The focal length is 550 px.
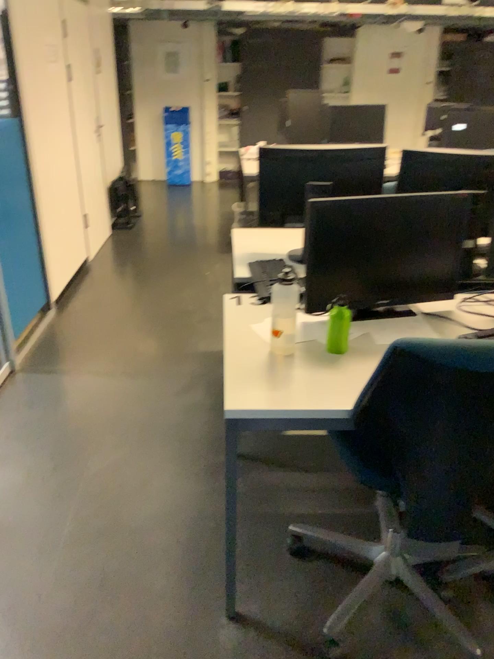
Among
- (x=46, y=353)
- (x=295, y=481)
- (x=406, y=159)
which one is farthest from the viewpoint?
(x=46, y=353)

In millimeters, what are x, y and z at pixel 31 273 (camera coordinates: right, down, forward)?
(-1295, -297, 3293)

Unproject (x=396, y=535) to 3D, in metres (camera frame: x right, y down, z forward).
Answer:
(0.39, 0.56, 1.43)

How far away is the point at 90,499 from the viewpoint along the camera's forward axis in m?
2.08

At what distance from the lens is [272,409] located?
1341 mm

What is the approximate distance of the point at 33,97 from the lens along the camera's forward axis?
3381mm

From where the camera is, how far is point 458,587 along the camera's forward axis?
1.70m

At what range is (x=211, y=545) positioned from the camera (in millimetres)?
1887

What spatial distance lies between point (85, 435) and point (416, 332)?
152 centimetres

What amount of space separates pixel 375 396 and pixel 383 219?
0.77 m

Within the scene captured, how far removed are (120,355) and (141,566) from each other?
1.56 metres

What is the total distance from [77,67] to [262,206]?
9.76ft

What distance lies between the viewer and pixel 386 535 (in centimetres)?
149

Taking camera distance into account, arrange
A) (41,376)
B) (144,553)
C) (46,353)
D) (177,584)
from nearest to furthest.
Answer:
(177,584)
(144,553)
(41,376)
(46,353)

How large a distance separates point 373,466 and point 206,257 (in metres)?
3.63

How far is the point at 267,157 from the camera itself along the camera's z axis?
7.80ft

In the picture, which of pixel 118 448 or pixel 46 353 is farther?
pixel 46 353

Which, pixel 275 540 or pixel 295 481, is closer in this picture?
pixel 275 540

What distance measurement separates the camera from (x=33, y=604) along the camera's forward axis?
1.66m

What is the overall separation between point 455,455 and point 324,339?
53 cm

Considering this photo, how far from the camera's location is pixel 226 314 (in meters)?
1.87

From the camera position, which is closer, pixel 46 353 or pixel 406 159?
pixel 406 159

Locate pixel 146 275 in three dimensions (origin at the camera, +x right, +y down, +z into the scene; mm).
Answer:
(-812, -383, 4473)
